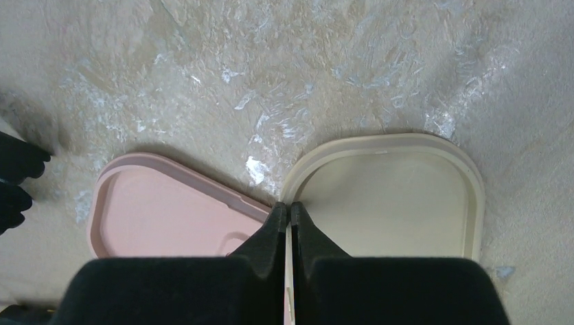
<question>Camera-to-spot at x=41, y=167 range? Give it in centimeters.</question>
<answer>17.8</answer>
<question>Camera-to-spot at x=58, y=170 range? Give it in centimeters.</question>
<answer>19.3</answer>
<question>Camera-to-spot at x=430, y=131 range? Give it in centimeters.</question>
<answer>13.9</answer>
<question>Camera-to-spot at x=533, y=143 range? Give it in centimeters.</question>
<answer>13.2</answer>
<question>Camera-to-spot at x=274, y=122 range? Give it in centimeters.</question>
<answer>15.2</answer>
